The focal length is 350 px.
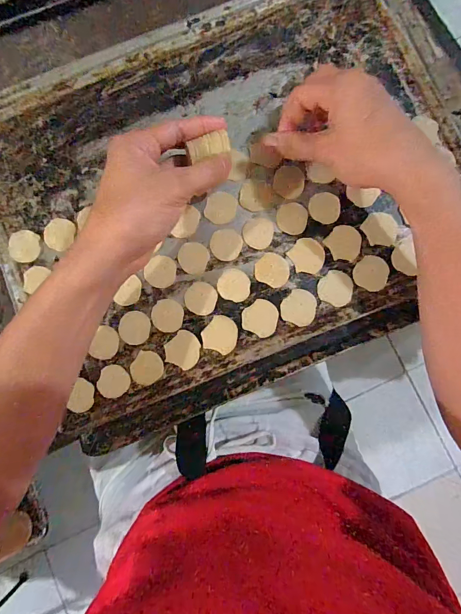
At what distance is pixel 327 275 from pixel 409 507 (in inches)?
44.88

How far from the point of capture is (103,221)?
228 mm

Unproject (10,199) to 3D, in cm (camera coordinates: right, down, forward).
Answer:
(-22.2, -10.9, 34.4)

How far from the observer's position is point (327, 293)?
0.33 metres

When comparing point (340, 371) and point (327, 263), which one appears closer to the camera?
point (327, 263)

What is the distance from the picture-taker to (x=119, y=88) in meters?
0.34

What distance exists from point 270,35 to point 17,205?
31.1 cm

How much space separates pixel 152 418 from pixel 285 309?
162 millimetres

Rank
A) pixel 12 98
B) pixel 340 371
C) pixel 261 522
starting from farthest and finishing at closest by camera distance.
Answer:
pixel 340 371 → pixel 12 98 → pixel 261 522

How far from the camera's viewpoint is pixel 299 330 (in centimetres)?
32.7

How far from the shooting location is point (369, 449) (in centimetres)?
123.6

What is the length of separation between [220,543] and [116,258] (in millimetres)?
237

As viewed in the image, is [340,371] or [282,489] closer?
[282,489]

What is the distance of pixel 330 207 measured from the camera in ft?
1.09

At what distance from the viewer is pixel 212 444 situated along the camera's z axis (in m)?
0.40

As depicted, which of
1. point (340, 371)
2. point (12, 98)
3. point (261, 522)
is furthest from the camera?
point (340, 371)

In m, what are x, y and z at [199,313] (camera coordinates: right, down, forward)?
(-0.029, 0.005, 0.333)

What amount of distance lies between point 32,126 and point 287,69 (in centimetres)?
26.9

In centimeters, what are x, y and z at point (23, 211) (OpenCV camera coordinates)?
(-20.7, -9.7, 34.3)

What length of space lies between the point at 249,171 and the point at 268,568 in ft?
1.07

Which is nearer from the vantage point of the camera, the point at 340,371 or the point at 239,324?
the point at 239,324

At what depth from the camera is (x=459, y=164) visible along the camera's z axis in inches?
12.88

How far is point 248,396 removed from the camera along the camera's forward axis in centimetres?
47.4
